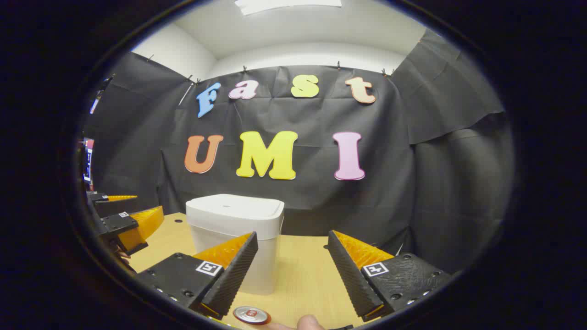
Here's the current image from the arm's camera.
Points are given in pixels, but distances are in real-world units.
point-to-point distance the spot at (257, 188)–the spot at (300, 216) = 30 cm
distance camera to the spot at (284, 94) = 87 cm
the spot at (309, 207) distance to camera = 75 cm
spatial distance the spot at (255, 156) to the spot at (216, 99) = 69 cm
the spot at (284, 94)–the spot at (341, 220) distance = 97 cm
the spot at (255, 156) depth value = 83 cm
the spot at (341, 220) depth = 73 cm
